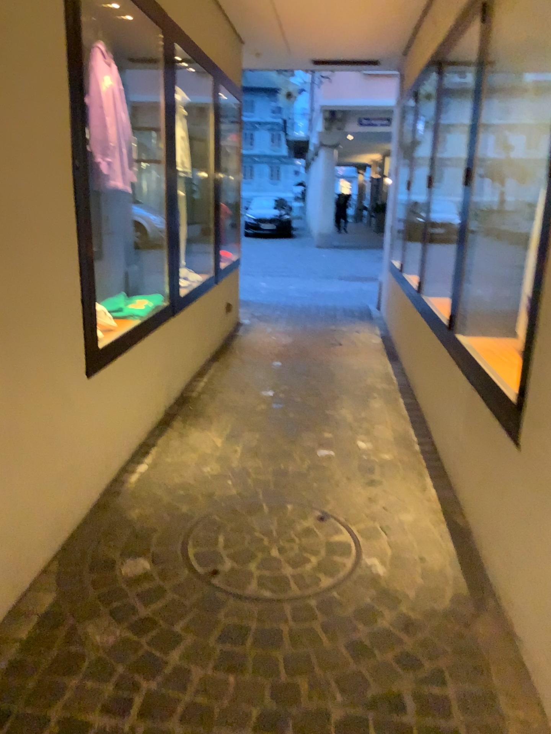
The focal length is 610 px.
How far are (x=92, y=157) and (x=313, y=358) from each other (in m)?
2.29

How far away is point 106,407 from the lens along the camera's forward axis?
264 cm

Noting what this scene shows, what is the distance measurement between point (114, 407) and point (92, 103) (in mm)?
1461

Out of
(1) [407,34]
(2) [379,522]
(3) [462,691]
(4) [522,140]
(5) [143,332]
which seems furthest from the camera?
(1) [407,34]

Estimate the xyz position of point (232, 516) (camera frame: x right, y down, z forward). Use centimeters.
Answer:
(-17, 63, 244)

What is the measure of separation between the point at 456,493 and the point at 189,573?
1145 mm

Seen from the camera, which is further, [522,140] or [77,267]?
[522,140]

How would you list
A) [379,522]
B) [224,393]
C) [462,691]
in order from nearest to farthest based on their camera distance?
[462,691] → [379,522] → [224,393]

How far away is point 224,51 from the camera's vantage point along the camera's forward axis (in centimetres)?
454

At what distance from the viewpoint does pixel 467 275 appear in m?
2.88

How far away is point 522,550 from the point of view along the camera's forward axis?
5.82 feet

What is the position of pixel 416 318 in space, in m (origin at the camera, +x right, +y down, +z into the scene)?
(0.81, -0.23, 3.45)

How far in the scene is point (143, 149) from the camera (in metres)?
3.38

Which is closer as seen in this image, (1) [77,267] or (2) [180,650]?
(2) [180,650]

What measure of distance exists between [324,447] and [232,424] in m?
0.58

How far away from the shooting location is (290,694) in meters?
1.55

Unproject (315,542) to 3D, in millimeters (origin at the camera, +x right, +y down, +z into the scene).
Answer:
(154, 684, 2268)

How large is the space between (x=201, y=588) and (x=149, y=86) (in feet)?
8.64

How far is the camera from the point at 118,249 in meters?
3.44

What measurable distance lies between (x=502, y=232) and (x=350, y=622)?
186cm

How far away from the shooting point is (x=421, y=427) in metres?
3.31

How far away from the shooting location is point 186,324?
399 centimetres

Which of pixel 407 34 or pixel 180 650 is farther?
pixel 407 34
